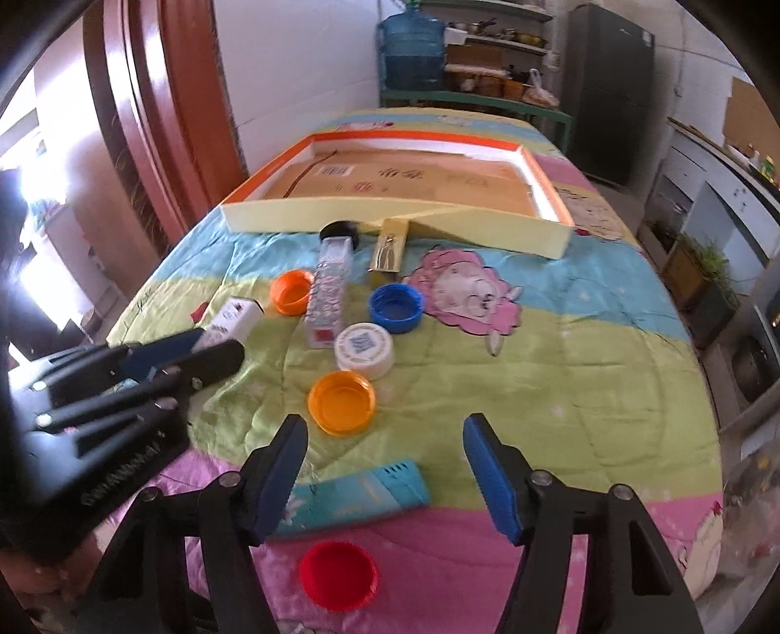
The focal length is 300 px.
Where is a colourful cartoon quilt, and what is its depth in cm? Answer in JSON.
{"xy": [573, 353], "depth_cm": 15.6}
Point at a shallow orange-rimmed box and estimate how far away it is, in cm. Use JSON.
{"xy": [542, 234], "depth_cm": 19.4}
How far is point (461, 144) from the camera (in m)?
0.334
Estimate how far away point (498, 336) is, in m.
0.166
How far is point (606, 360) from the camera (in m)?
0.151
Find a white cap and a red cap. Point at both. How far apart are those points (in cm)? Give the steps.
White cap: pixel (364, 346), depth ≈ 15.0 cm
Red cap: pixel (337, 573), depth ≈ 9.3 cm
Gap across the image ≈ 9.2 cm
Depth gap = 15.0 − 9.3 = 5.7 cm
Distance = √(gap across the image² + depth gap²) = √(9.2² + 5.7²) = 10.8 cm
